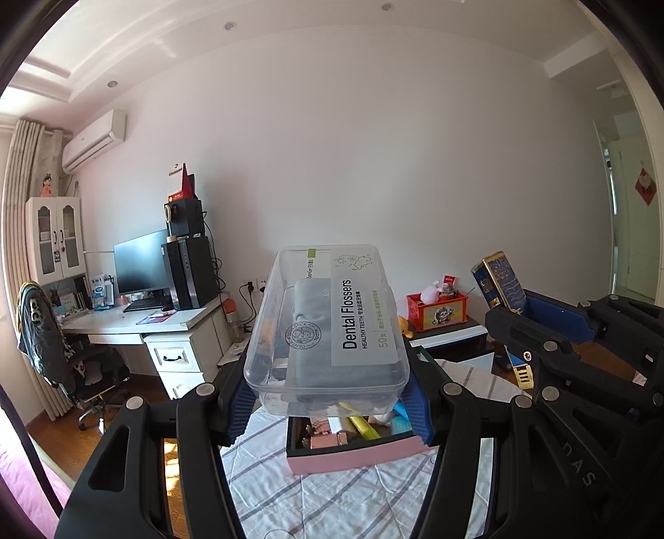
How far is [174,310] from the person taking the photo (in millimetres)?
1207

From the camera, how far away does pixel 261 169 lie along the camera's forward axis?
1.420 m

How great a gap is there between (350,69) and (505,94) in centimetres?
129.5

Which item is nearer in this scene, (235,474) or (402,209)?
(235,474)

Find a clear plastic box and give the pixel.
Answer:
(328, 328)

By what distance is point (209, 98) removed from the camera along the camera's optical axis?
132.9 cm

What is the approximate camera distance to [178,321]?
1.022 metres

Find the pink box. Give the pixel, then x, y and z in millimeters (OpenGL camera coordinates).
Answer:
(352, 456), at (36, -250, -283)

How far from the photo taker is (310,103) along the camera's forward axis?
4.445 feet

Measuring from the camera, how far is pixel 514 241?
149.1cm

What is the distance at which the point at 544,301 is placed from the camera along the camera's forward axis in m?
0.101

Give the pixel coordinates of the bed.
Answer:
(332, 505)

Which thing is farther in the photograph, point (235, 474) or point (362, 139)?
point (362, 139)

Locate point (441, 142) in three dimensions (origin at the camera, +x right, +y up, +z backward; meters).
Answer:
(0.752, 0.852, -1.394)

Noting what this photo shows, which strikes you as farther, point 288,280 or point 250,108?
point 250,108

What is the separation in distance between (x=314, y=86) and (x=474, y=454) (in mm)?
1807

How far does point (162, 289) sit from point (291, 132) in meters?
1.291

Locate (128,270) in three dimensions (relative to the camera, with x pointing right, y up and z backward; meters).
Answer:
(-1.328, 0.017, -1.340)

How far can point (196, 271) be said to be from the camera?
4.001 ft

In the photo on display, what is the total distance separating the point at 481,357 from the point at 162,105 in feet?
8.925
